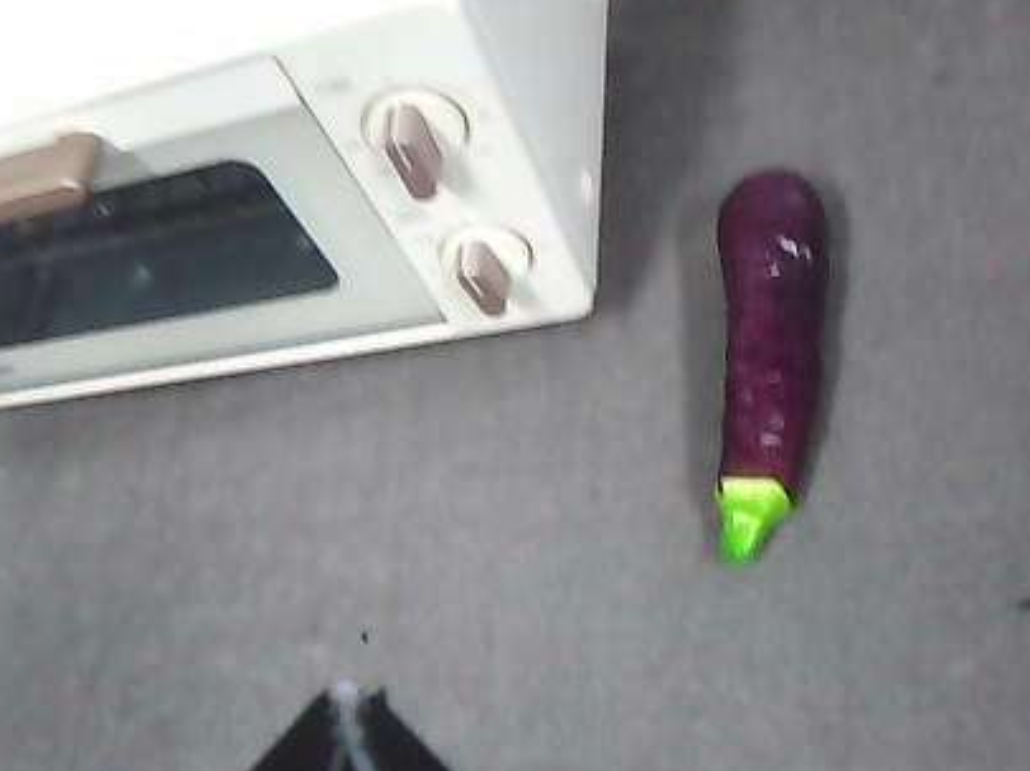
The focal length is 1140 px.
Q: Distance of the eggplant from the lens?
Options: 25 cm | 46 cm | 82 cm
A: 46 cm
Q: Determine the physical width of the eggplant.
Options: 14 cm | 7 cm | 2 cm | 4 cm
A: 4 cm
